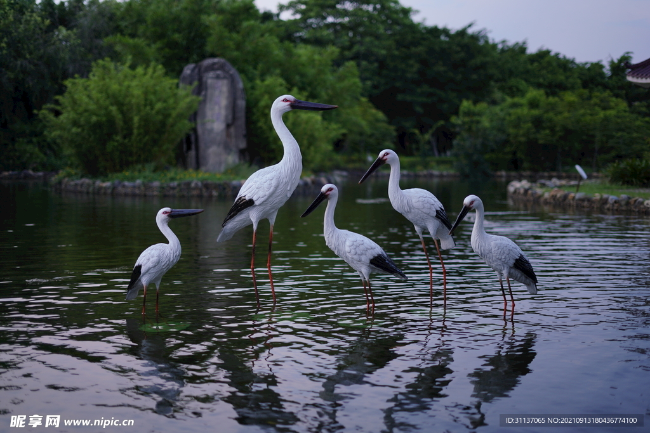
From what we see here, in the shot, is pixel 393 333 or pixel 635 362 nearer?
pixel 635 362

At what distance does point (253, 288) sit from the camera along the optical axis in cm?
889

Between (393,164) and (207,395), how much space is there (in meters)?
3.99

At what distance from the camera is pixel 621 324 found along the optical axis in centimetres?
684

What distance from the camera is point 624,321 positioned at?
6930 mm

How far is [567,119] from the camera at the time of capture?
152 ft

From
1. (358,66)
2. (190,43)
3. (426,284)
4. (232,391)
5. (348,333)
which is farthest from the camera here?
(358,66)

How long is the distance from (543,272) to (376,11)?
58.2 meters

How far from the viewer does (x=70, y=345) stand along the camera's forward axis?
6.03m

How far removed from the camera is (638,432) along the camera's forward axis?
4.27 meters

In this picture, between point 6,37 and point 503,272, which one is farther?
point 6,37

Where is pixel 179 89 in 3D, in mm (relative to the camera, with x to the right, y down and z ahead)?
(-6751, -5939, 30500)

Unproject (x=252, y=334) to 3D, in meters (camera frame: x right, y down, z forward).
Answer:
(-0.72, 1.17, 6.49)

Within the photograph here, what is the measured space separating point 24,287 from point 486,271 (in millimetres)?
6756

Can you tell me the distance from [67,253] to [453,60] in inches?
2211

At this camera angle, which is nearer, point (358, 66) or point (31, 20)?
point (31, 20)

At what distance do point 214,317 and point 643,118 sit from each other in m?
49.0

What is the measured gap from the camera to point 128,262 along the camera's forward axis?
35.6 ft

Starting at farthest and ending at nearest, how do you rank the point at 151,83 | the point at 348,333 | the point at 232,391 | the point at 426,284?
the point at 151,83 → the point at 426,284 → the point at 348,333 → the point at 232,391

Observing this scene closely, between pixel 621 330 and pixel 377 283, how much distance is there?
11.8ft

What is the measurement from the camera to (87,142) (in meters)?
30.0

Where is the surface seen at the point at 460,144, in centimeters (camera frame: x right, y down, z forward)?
(1081, -577, 5228)

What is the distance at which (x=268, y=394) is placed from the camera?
4879 millimetres
